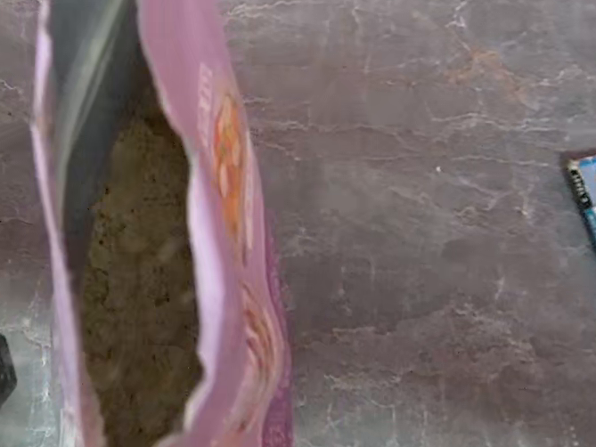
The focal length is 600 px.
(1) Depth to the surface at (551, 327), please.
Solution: Looking through the camera, the surface at (551, 327) is about 0.339 metres away.
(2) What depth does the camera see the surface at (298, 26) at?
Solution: Seen from the camera, the surface at (298, 26) lies at a depth of 0.344 metres.
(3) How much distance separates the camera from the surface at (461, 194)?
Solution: The surface at (461, 194) is at a depth of 0.344 metres.
